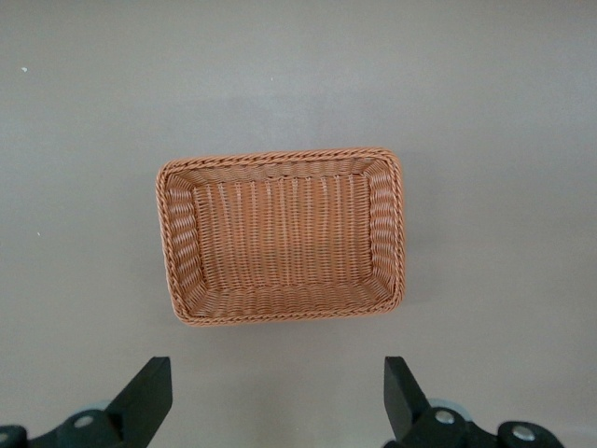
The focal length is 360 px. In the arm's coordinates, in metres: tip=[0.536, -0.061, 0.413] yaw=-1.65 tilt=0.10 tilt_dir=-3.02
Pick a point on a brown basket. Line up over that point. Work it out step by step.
Brown basket: at (274, 235)
Where the gripper would land: (289, 218)
Offset right in the picture: about -0.023 m
Offset up in the picture: about -0.027 m
Picture right, in the arm's axes = (cos(yaw), sin(yaw)) = (cos(-1.65), sin(-1.65)) = (-0.079, -0.997)
Picture up, in the arm's axes = (-sin(yaw), cos(yaw)) = (0.997, -0.079)
Move = offset right * picture right + offset up * picture up = -0.023 * (-0.079, -0.997) + (-0.027) * (0.997, -0.079) = (-0.025, 0.025) m
Goal = tip + move = (0.536, -0.061) + (-0.025, 0.025) = (0.511, -0.036) m
Length of the move = sqrt((-0.025)^2 + 0.025^2) = 0.035 m
Already lined up (within 0.02 m)? 0.035 >= 0.02, so no
